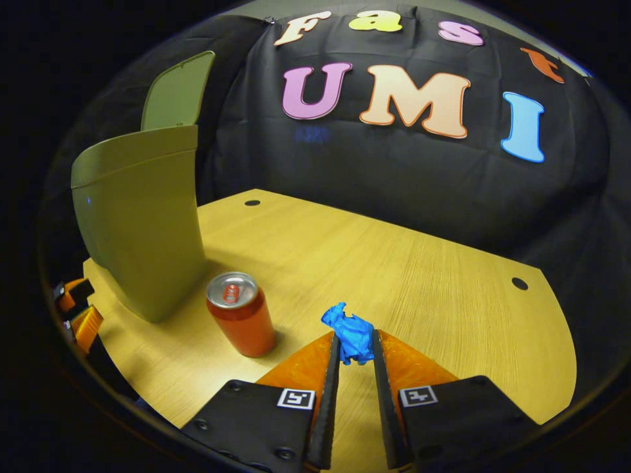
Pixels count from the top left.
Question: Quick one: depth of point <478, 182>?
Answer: Roughly 50.5 centimeters.

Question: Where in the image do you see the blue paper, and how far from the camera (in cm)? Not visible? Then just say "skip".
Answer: <350, 336>, 13.2 centimeters

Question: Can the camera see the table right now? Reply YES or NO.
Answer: YES.

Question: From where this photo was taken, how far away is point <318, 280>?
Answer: Roughly 37.1 centimeters.

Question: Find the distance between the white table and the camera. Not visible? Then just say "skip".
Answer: skip

